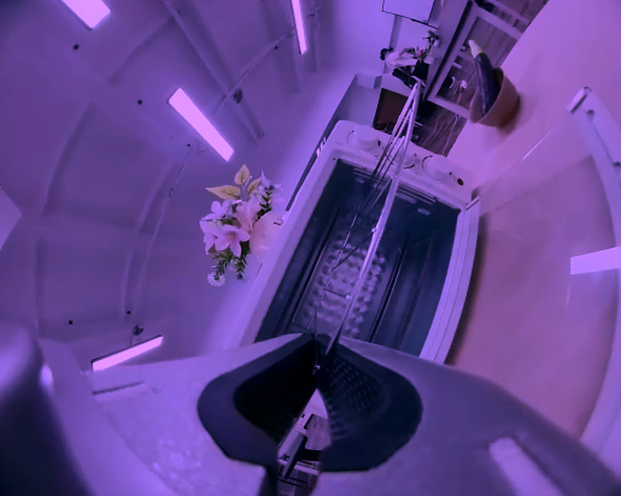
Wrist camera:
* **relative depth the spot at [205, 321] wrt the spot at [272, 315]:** 3.05m
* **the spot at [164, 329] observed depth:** 3.10m
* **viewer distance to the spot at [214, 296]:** 3.31m
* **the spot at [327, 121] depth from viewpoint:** 3.44m
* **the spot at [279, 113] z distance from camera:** 3.55m
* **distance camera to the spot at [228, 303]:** 3.27m
